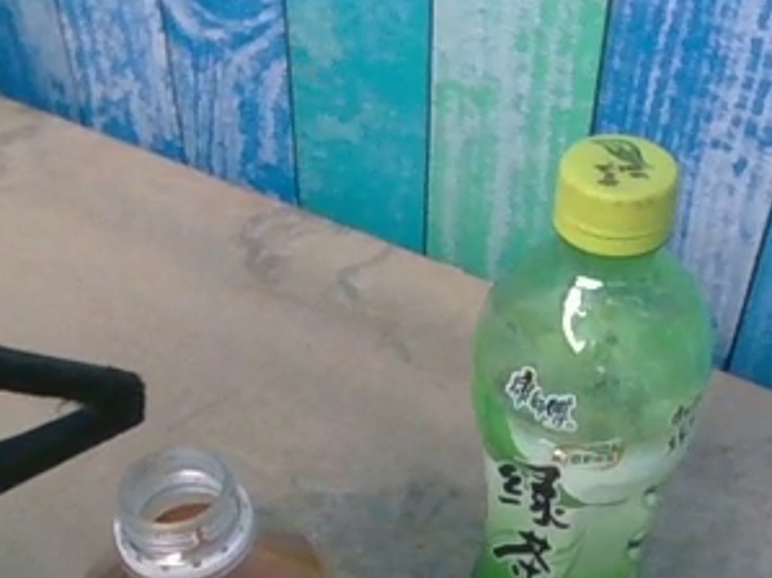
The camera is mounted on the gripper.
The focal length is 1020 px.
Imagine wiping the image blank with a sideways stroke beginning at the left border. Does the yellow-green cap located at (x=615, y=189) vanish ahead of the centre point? No.
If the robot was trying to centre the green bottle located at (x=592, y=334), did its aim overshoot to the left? Yes.
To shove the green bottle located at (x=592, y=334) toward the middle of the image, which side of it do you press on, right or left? Right.
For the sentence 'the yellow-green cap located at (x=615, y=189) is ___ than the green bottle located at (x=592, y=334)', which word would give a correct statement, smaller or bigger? Smaller.
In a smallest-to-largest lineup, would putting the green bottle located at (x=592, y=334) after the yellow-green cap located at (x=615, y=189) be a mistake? No.
